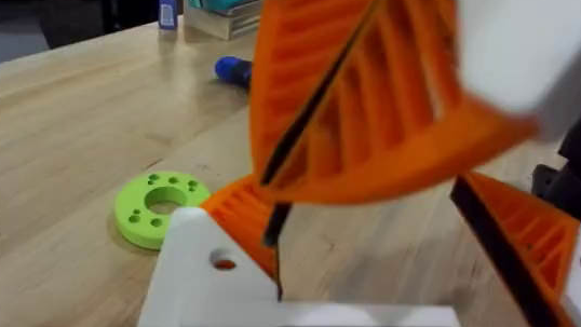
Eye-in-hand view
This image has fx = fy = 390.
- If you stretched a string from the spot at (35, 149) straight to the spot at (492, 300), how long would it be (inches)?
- ~18.9 in
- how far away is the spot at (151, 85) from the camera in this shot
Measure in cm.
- ~56.7 cm
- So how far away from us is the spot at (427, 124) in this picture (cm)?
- ~9.4 cm
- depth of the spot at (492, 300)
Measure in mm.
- ~360 mm
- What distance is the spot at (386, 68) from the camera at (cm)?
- ~10.5 cm
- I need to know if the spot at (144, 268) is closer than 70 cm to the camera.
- Yep
